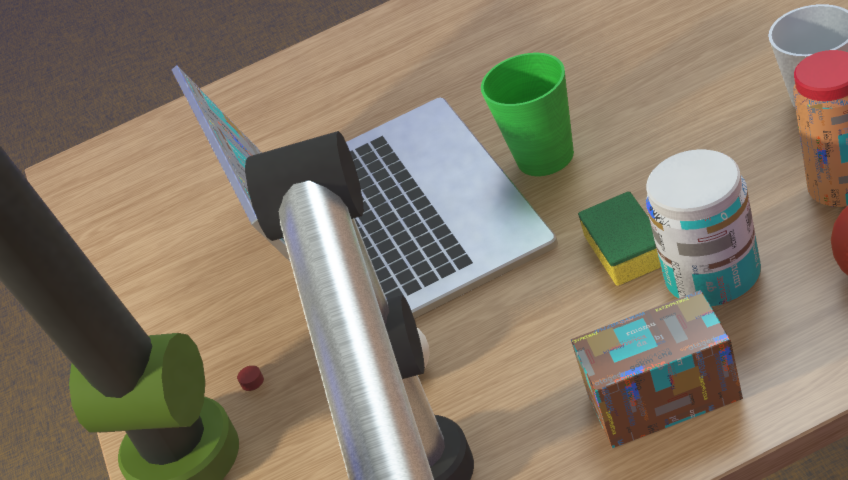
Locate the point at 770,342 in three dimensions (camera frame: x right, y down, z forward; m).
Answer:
(0.303, 0.090, 1.275)

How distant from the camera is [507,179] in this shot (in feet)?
5.001

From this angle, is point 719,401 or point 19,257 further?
point 719,401

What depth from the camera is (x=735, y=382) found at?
122.1 centimetres

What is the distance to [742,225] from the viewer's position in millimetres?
1273

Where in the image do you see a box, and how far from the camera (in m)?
(658, 368), 1.190 m

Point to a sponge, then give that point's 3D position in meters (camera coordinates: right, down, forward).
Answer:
(621, 237), at (0.187, -0.002, 1.380)

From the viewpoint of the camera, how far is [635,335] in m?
1.222

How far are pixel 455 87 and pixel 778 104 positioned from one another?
38.1cm

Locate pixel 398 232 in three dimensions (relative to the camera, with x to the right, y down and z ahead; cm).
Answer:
(-2.6, -0.8, 151.0)

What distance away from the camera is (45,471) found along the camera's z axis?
2.386 meters

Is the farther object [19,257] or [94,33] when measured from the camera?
[94,33]

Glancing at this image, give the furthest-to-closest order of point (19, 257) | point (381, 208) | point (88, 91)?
1. point (88, 91)
2. point (381, 208)
3. point (19, 257)

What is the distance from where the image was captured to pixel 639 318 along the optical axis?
1235mm

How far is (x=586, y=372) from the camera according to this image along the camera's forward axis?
120.8cm

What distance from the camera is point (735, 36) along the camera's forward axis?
1.616m

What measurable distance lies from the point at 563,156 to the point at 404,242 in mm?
190

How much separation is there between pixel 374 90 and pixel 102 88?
1652mm

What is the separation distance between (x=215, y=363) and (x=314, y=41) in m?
0.554
